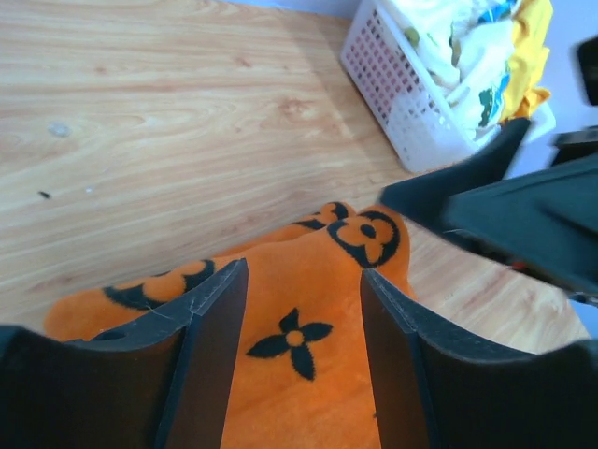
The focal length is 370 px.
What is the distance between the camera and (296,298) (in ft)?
0.779

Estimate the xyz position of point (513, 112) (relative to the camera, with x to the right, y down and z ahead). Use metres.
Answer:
(0.280, -0.154, 0.484)

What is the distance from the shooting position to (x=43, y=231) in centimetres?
23.5

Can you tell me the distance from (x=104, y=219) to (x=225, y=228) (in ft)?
0.300

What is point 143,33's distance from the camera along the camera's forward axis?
13.40 inches

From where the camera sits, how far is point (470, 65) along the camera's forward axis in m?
0.404

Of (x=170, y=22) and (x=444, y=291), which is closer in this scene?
(x=170, y=22)

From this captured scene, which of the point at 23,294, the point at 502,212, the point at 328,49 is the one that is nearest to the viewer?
the point at 502,212

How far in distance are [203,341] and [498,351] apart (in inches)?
2.50

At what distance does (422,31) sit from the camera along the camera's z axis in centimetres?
37.8

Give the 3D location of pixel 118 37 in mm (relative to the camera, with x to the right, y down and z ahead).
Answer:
(-167, -170, 324)

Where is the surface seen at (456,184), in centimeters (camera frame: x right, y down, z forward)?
(10.1, -2.9, 24.3)

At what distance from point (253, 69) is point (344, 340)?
0.306 m

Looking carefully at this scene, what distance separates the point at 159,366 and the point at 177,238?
0.765ft

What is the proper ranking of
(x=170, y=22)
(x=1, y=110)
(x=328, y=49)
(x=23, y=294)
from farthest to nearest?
1. (x=328, y=49)
2. (x=170, y=22)
3. (x=1, y=110)
4. (x=23, y=294)

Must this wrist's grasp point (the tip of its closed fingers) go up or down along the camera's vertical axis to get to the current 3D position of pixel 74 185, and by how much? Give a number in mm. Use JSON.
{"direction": "up", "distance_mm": 48}

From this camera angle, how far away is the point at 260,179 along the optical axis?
0.348 m

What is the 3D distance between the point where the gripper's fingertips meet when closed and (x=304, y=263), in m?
0.093

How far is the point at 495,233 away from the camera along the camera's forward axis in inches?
5.78

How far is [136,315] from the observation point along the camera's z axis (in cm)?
18.1

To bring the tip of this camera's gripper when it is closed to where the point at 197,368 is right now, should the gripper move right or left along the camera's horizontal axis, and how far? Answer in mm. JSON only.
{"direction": "left", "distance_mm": 24}

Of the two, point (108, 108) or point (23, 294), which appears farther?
point (108, 108)

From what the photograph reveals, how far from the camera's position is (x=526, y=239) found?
0.481ft

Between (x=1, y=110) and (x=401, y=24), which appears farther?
(x=401, y=24)

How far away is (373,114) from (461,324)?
0.289 m

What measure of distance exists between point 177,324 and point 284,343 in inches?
5.92

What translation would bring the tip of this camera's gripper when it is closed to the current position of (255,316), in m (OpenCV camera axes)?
(-0.028, 0.034, 0.068)
